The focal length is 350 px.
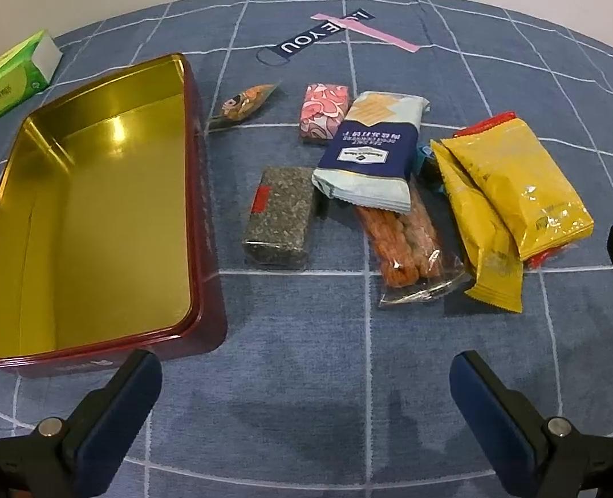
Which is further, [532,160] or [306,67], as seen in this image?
[306,67]

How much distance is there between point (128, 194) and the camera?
0.25 m

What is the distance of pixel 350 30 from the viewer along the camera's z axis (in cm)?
32.9

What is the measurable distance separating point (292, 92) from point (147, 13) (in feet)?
1.07

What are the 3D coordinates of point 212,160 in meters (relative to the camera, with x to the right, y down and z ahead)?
(-0.072, -0.068, 0.255)

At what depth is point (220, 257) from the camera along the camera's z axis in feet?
0.72

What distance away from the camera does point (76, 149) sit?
0.27 metres

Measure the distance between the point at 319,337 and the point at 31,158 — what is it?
300 mm

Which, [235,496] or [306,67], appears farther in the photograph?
[306,67]

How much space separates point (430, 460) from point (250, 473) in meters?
0.10

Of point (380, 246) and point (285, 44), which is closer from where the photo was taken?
point (380, 246)

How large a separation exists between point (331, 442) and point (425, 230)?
131 millimetres

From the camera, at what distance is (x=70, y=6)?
14.80 inches

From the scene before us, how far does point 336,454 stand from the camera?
0.16m

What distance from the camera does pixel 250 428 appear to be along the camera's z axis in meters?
0.17

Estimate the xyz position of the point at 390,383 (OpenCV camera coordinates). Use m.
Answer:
(0.046, 0.074, 0.179)

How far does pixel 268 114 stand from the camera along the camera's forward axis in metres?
0.27

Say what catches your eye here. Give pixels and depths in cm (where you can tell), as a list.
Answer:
- green tissue pack (15, 82)
- gold-lined tin (94, 219): 23.8 cm
